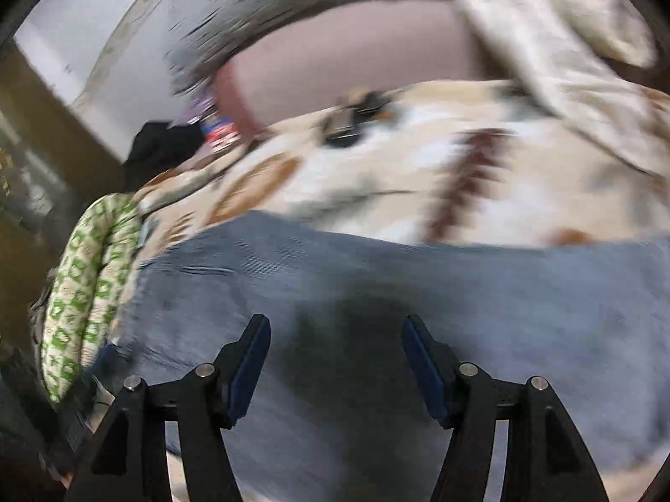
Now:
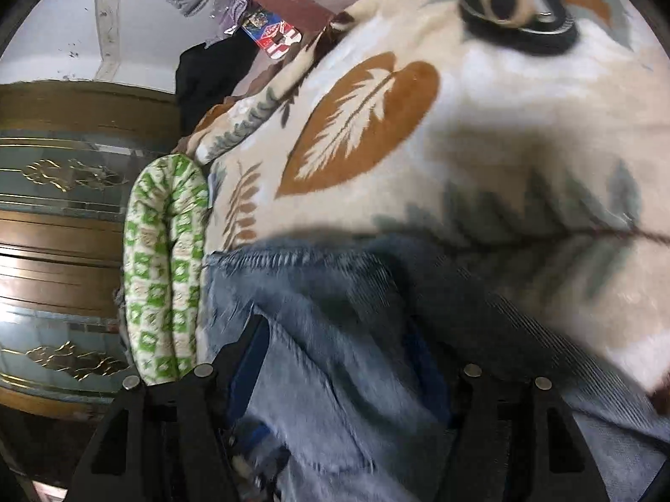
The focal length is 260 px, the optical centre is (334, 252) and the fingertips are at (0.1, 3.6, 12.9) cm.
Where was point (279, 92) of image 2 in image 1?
[217, 170]
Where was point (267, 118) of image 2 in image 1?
[203, 185]
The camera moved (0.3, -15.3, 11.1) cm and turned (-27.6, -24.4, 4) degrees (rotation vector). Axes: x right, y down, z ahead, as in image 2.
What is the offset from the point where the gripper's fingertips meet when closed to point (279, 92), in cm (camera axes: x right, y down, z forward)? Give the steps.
Same point in image 1: (217, 170)
Lens distortion: too large to triangulate
Depth by eye: about 25.1 cm
Right of the camera: about -6.2 cm
Down from the camera: about -18.2 cm
Offset = (right, down, depth) - fingertips = (-6.2, -18.2, 25.1) - (0.1, 3.6, 12.9) = (-6.3, -21.8, 12.2) cm
Between the fingers? no
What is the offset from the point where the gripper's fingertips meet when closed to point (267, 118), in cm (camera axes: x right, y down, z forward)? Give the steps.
Same point in image 1: (203, 185)
Lens distortion: too large to triangulate
Depth by eye: about 27.9 cm
Right of the camera: about -8.1 cm
Down from the camera: about -16.3 cm
Offset = (right, down, depth) - fingertips = (-8.1, -16.3, 27.9) - (0.1, 3.6, 12.9) = (-8.2, -19.9, 15.0) cm
Between the fingers? no
